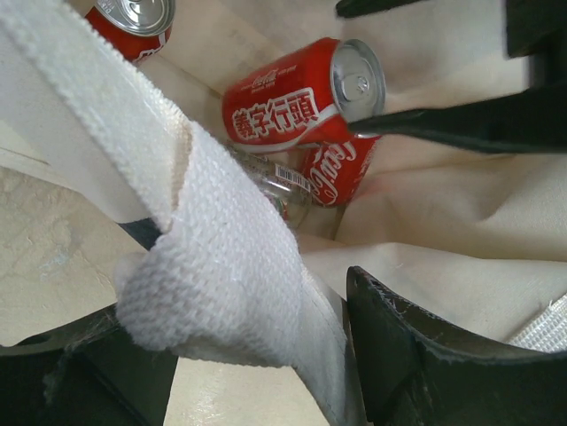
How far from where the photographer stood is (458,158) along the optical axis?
29.9 cm

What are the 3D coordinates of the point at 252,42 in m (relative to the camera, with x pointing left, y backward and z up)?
(0.030, -0.289, 0.146)

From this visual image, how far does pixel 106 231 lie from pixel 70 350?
0.241 metres

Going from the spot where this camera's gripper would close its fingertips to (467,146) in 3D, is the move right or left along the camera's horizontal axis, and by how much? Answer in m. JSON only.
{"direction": "right", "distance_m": 0.081}

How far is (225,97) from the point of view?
0.917ft

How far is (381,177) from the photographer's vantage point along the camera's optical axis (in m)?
0.353

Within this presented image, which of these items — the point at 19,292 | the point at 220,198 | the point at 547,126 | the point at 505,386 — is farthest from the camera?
the point at 19,292

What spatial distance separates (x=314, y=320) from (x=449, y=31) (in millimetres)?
227

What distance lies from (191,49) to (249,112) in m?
0.093

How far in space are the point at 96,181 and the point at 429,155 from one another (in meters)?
0.311

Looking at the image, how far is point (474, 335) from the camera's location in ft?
0.251

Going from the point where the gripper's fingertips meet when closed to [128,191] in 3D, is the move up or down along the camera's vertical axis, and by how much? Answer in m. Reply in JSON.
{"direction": "up", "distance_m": 0.029}

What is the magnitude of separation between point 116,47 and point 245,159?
120mm

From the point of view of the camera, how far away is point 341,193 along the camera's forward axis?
13.42 inches

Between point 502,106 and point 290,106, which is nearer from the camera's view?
point 502,106

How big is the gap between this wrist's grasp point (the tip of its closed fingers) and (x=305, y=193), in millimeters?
174

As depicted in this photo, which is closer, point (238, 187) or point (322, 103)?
point (238, 187)

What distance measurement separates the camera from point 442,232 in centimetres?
26.2

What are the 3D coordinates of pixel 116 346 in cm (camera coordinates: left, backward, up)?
(4.1, -8.1, -3.1)

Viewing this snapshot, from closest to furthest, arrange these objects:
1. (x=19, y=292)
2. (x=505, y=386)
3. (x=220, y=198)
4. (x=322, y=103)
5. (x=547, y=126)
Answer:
(x=505, y=386) < (x=220, y=198) < (x=547, y=126) < (x=322, y=103) < (x=19, y=292)

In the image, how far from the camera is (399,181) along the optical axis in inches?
12.88

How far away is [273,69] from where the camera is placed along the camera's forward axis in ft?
0.747

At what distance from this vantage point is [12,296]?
24.5 cm

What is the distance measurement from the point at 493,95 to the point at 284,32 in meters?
0.168

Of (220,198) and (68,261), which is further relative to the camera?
(68,261)

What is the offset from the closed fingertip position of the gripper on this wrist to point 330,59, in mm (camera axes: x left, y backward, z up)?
(-32, -47, 114)

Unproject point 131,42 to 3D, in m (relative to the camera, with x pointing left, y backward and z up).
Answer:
(0.091, -0.199, 0.101)
